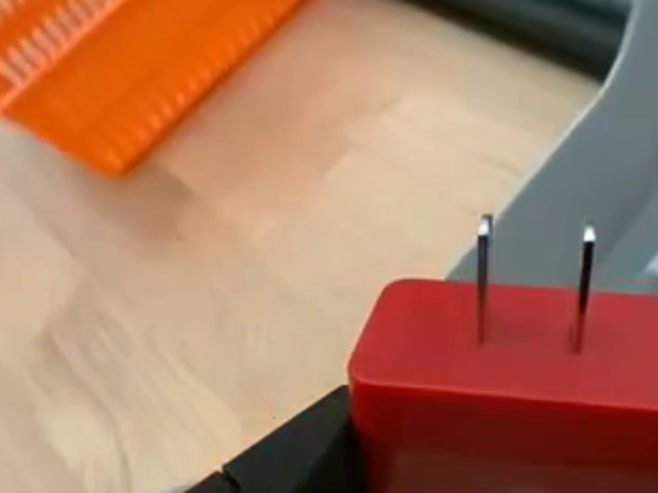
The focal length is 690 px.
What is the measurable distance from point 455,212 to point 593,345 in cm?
13.1

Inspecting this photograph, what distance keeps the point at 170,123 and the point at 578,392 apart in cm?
23.7

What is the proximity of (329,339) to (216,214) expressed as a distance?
7.4cm

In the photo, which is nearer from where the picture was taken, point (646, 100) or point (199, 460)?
point (646, 100)

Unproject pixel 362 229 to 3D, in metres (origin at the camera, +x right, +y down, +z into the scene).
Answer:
(0.012, -0.005, 0.225)

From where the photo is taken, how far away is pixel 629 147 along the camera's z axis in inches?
6.34

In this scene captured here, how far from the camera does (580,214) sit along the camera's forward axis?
161 millimetres

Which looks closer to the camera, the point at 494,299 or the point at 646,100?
the point at 494,299

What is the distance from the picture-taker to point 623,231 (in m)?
0.18

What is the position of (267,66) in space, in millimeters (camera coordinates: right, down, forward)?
(-23, -72, 288)

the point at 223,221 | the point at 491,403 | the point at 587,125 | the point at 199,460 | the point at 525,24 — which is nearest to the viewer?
the point at 491,403

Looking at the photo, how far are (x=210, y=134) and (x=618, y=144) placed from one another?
0.553 ft

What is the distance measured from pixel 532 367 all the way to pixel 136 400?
17.1 cm

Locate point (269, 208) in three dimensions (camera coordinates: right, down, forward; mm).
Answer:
(-19, -13, 246)

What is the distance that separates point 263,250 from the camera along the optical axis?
23.7 centimetres

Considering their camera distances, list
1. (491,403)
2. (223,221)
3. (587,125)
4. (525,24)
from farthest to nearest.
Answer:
(223,221) > (525,24) > (587,125) > (491,403)

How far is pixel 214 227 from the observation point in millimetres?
253

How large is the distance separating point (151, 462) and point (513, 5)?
0.614 feet

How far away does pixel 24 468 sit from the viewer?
229mm

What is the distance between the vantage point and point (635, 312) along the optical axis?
0.292ft

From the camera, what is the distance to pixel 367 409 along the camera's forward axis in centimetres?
8.5

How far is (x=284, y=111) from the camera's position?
270 mm

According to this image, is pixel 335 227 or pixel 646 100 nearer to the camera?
pixel 646 100
